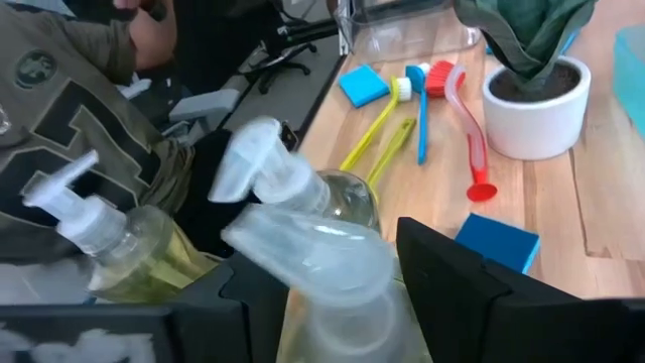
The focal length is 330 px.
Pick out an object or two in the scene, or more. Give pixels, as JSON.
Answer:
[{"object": "bottle", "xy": [323, 242]}]

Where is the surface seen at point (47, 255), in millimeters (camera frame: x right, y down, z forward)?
(-592, 166, 703)

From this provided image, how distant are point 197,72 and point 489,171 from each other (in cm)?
278.6

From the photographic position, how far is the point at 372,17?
0.754 meters

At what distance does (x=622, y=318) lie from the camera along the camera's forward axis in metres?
0.036

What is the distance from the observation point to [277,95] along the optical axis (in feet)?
8.415

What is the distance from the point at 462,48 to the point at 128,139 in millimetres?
753

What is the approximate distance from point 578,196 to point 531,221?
0.051 m

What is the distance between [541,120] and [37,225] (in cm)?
87.3

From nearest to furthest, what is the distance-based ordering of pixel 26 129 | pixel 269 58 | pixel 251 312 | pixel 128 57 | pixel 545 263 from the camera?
pixel 251 312
pixel 545 263
pixel 26 129
pixel 128 57
pixel 269 58

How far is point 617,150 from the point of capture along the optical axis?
328 millimetres

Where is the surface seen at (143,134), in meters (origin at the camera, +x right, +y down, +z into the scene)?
(-0.449, -0.113, 0.827)

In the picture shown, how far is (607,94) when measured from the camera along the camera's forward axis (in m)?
0.378

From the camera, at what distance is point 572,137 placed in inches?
13.42

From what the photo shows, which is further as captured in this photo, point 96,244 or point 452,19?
point 452,19

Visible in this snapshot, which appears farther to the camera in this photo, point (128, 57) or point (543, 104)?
point (128, 57)

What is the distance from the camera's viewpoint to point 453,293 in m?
0.071

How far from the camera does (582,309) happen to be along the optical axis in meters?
0.041
